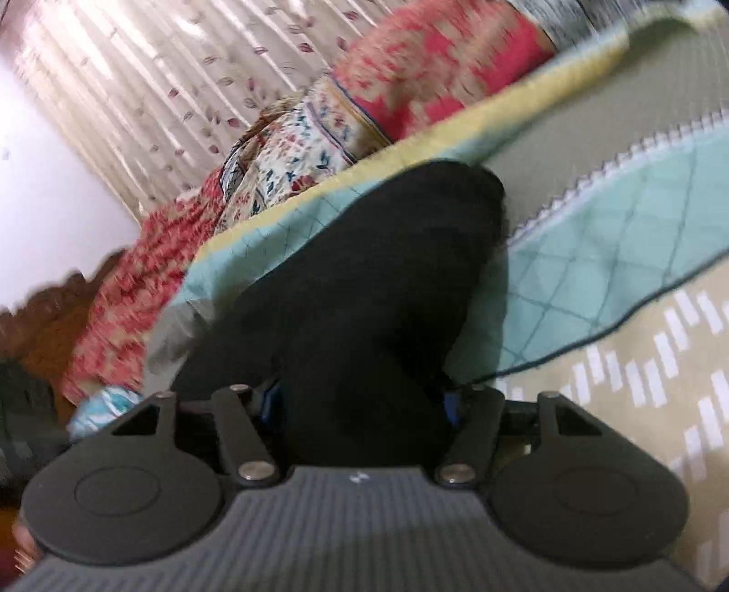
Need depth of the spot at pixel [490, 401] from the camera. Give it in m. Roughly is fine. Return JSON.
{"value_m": 0.08}

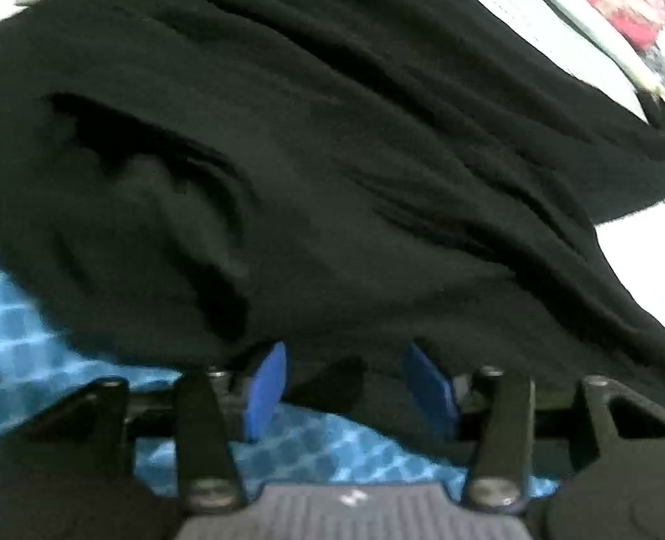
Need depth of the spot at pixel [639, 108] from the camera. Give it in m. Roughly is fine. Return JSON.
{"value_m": 0.53}

